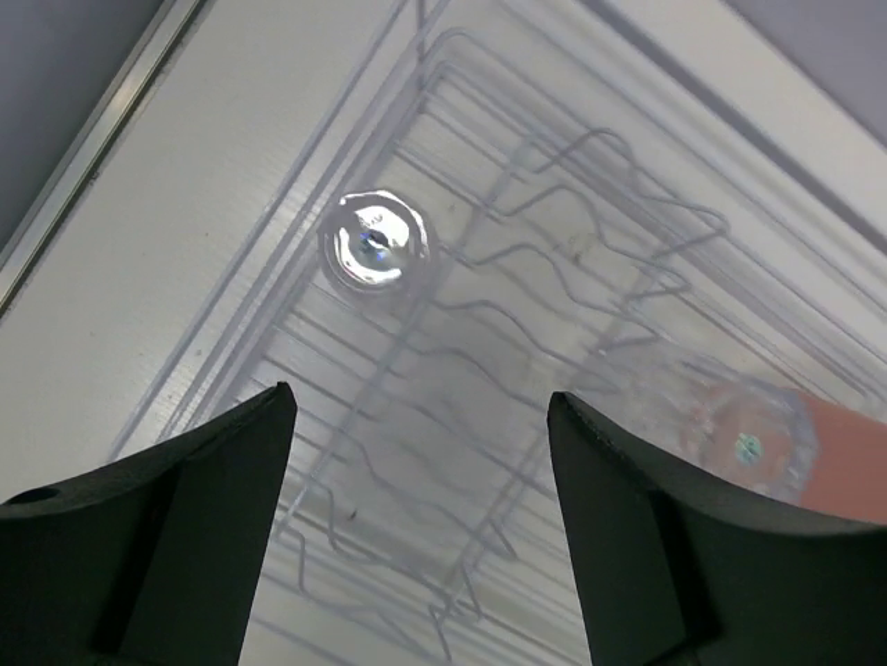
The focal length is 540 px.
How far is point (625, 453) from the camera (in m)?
0.098
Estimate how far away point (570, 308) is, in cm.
33.7
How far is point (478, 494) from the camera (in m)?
0.340
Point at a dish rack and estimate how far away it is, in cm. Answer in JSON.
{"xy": [604, 242], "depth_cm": 33.6}
